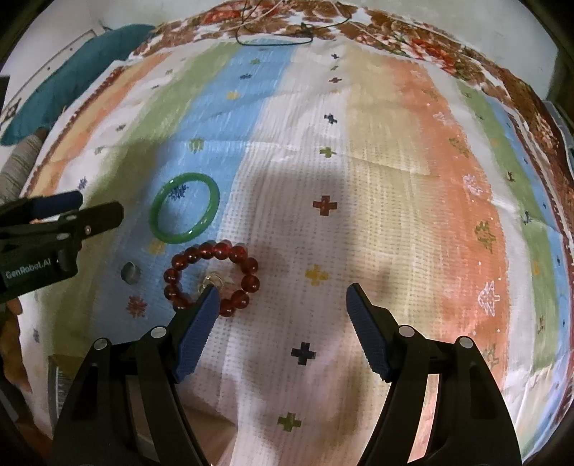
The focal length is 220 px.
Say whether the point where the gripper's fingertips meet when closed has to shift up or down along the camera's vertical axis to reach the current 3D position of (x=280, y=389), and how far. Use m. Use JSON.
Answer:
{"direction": "down", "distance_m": 0.072}

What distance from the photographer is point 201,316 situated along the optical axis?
8.8 cm

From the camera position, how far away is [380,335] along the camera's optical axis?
0.241 feet

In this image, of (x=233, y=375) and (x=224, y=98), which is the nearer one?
(x=233, y=375)

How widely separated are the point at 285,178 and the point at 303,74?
0.22 metres

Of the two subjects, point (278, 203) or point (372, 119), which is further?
point (372, 119)

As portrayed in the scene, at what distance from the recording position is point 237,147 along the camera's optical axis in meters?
0.21

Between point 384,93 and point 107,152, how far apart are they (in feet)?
1.41

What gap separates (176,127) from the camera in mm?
238

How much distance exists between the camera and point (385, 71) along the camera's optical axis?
0.992ft

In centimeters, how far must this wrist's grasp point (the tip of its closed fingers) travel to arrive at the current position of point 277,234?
5.7

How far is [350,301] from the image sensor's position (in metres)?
0.11

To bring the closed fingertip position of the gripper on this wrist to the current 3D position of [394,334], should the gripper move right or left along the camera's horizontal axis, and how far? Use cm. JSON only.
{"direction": "right", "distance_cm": 4.1}

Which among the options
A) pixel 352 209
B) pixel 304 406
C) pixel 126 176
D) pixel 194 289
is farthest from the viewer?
pixel 126 176

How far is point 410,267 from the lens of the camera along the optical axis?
0.523 ft

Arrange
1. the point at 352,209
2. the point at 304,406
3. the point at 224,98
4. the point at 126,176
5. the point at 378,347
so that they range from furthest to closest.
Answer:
the point at 224,98
the point at 126,176
the point at 352,209
the point at 304,406
the point at 378,347

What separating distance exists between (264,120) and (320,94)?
0.305 ft

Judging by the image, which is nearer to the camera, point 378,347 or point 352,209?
point 378,347

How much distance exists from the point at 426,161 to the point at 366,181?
93mm

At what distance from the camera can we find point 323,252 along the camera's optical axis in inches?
6.51

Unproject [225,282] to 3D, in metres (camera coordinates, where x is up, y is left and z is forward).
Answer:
(-0.036, 0.046, 0.159)

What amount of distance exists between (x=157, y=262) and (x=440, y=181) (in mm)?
292

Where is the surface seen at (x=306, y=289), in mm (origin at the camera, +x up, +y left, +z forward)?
(-40, -14, 155)

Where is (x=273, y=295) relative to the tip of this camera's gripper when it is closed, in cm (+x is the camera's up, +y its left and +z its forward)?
(-0.7, 1.0, 2.5)

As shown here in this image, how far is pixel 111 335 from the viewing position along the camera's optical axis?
0.14m

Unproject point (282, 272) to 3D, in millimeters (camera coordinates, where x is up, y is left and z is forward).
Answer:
(-28, 3, 160)

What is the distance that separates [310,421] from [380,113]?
1.085 ft
